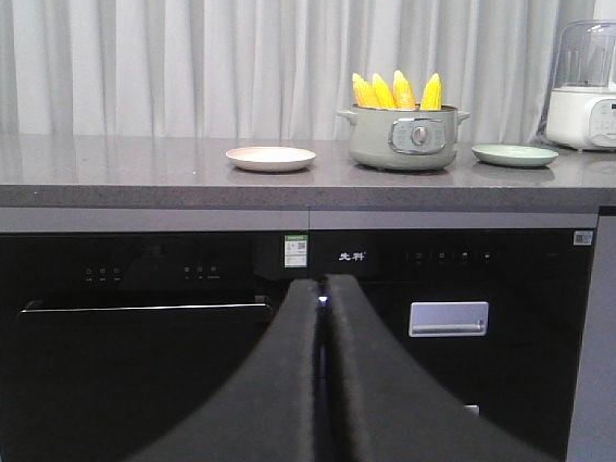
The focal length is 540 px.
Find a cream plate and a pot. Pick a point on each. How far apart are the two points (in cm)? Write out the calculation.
Cream plate: pixel (251, 158), depth ≈ 120.2 cm
Pot: pixel (391, 138), depth ≈ 110.5 cm
Gap in the image plane ≈ 30.4 cm
Depth gap = 120.2 - 110.5 = 9.7 cm
Straight-line distance = √(gap in the image plane² + depth gap²) = √(30.4² + 9.7²) = 31.9 cm
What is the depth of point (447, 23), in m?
1.60
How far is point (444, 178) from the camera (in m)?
1.11
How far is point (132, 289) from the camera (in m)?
1.01
